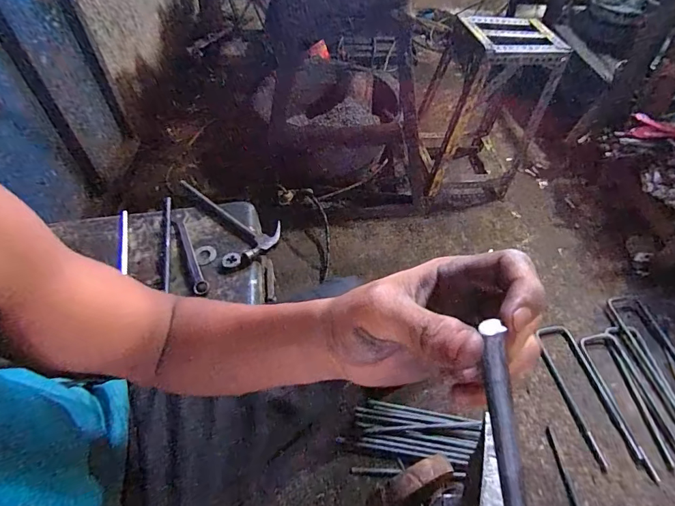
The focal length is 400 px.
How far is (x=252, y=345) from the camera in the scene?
308mm

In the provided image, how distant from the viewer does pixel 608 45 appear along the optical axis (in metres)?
1.496

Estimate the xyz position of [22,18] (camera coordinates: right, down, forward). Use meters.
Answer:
(-0.766, -0.577, 1.048)

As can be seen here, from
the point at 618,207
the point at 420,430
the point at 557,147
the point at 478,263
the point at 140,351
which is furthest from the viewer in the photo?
the point at 557,147

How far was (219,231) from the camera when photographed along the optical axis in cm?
83.0

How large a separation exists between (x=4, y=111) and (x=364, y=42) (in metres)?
1.324

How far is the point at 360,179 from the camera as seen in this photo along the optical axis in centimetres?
147.7

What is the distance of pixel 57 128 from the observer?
114.0cm

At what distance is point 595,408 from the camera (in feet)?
3.177

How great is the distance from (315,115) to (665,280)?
1326 millimetres

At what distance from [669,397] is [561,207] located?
0.712 meters

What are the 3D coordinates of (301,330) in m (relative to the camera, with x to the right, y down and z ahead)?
(-0.023, 0.052, 0.269)

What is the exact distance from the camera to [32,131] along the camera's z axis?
1089 millimetres

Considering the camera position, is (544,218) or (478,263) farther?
(544,218)

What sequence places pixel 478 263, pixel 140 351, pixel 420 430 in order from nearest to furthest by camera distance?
pixel 478 263 < pixel 140 351 < pixel 420 430

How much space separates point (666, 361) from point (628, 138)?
68.5 centimetres

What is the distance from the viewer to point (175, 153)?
1.588 meters

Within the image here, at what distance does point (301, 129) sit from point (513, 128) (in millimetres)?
812

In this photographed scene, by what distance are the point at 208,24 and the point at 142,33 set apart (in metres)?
0.461

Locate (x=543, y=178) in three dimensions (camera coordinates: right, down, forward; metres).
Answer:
(0.843, -0.306, 1.556)

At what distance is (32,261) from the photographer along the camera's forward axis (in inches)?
9.66

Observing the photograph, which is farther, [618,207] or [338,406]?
[618,207]
